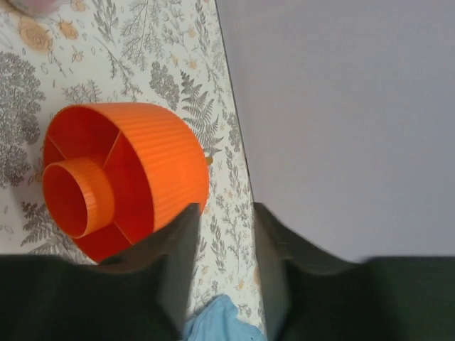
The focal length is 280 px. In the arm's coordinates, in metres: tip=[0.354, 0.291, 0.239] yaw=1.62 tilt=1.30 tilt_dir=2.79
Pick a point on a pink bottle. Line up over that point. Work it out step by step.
Pink bottle: pixel (37, 10)
Going straight down, the gripper lands at: (100, 217)
Gap right in the picture: about -0.043 m
Gap up in the picture: about 0.203 m
Picture right, in the arm's axes = (cos(yaw), sin(yaw)) = (cos(1.62), sin(1.62)) = (-0.049, 0.999)
Picture up, in the arm's axes = (-sin(yaw), cos(yaw)) = (-0.999, -0.049)
Move = gap right * picture right + gap up * picture up = -0.043 * (-0.049, 0.999) + 0.203 * (-0.999, -0.049) = (-0.201, -0.053) m
Goal = tip + move = (0.354, 0.291) + (-0.201, -0.053) = (0.153, 0.238) m
Distance to move = sqrt((-0.201)^2 + (-0.053)^2) = 0.208 m
Lined up already (within 0.02 m)? 0.208 >= 0.02, so no
